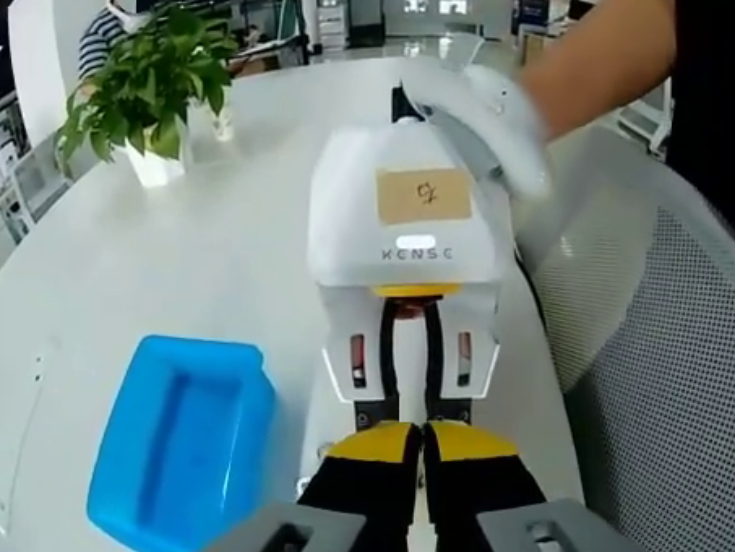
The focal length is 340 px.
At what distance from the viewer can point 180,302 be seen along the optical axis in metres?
0.34

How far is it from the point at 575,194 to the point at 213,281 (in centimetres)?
39.8

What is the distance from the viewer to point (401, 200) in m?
0.09

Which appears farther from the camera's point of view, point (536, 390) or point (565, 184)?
point (565, 184)

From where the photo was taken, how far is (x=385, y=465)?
7.9 centimetres

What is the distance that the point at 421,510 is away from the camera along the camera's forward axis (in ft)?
0.60

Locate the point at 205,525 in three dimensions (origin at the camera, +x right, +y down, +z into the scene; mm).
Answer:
(-123, 174, 175)

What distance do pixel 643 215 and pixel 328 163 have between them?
0.25 m

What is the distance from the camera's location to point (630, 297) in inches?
8.32

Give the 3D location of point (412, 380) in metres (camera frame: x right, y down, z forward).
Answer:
(0.033, 0.080, 0.252)

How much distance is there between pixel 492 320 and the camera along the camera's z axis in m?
0.15

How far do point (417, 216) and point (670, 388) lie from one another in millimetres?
212

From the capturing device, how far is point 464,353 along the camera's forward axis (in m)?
0.15

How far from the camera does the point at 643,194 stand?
207mm

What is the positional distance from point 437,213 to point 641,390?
217mm

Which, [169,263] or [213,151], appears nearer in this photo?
[169,263]

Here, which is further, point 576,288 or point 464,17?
point 464,17

